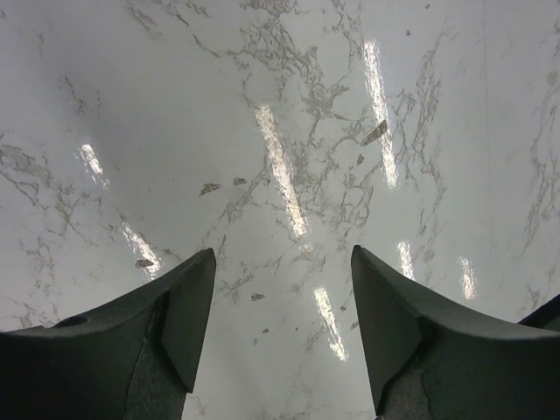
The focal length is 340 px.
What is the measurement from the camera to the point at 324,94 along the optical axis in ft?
0.745

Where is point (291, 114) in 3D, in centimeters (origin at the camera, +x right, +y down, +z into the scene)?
(0.4, -6.3, 22.3)

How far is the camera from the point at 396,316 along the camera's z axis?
9.0 centimetres

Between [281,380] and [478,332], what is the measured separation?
265 millimetres

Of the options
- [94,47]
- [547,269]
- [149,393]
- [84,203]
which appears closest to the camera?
[149,393]

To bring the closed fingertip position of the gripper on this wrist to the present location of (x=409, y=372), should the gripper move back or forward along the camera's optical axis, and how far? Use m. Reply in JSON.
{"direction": "back", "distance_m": 0.068}

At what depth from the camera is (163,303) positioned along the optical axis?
88mm

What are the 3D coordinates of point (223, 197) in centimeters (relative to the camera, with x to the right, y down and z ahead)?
(-4.0, -0.9, 22.3)

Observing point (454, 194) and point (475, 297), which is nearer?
point (454, 194)

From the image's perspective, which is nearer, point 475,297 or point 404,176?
point 404,176

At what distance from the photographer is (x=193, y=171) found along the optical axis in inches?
8.26

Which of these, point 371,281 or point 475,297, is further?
point 475,297

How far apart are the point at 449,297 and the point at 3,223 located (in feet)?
1.207

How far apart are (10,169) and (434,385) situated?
0.209 metres

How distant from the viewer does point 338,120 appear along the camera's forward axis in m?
0.237

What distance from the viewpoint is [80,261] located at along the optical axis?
20.0 centimetres

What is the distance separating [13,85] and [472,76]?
304 mm

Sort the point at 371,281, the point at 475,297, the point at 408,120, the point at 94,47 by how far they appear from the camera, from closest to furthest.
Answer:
the point at 371,281 < the point at 94,47 < the point at 408,120 < the point at 475,297

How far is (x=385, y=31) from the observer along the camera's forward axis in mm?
229

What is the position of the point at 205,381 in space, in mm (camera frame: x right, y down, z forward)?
(-62, 131, 263)

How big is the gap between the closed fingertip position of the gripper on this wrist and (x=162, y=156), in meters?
0.101

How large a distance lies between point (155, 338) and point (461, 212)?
0.998ft

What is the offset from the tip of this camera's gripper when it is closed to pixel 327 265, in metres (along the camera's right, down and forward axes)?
(0.036, 0.024, 0.124)

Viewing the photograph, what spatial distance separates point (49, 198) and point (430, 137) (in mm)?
265

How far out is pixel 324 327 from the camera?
294mm

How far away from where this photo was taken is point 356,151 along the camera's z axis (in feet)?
0.821

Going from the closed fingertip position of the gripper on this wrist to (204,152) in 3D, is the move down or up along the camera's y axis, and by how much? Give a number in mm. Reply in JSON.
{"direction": "up", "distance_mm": 54}
